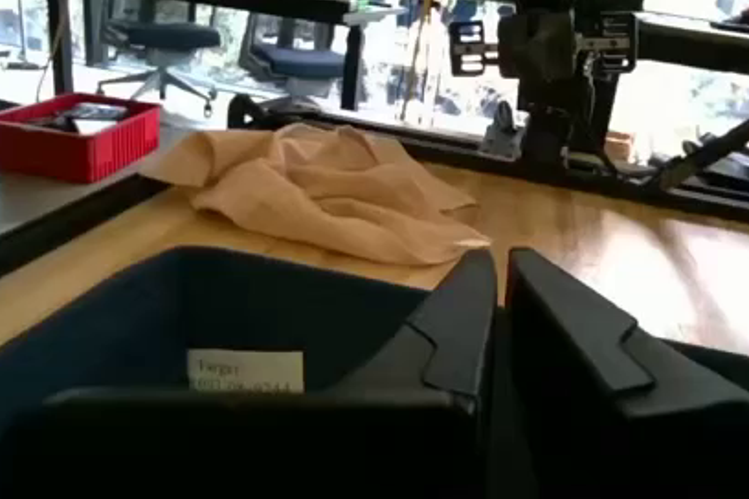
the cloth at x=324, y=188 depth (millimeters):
559
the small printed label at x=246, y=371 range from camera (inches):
9.3
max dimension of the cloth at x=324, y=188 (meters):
0.271
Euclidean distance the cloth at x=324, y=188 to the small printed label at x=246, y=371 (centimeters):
33.0
